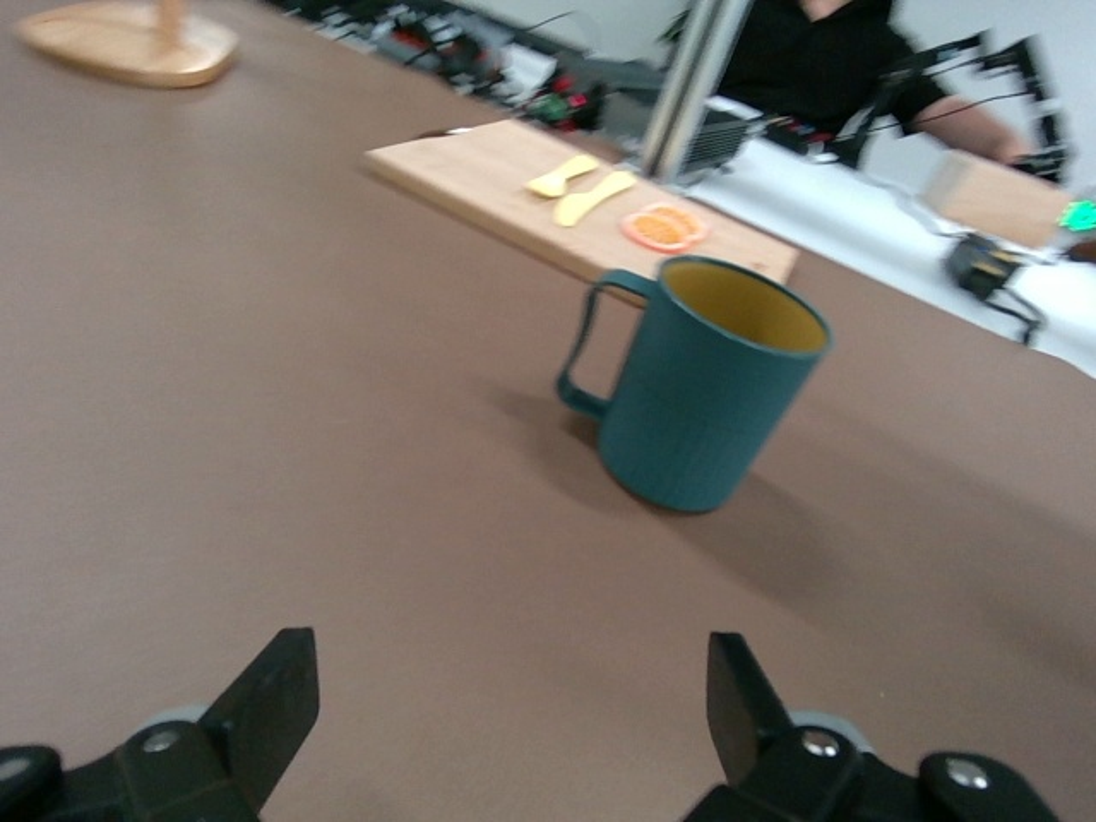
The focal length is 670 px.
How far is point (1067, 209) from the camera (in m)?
1.10
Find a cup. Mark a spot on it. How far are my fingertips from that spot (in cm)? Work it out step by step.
Where the fingertips would meet: at (511, 669), depth ~ 16.4 cm
Cup: at (725, 350), depth ~ 26.2 cm
Ahead = object depth - fingertip depth = 26.2 - 16.4 = 9.8 cm
Right of the fingertips ~ 7.8 cm
Down from the fingertips ~ -8.9 cm
Total distance = sqrt(ahead**2 + right**2 + down**2) = sqrt(9.8**2 + 7.8**2 + (-8.9)**2) = 15.4 cm
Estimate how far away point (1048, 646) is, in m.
0.32
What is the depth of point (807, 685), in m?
0.26
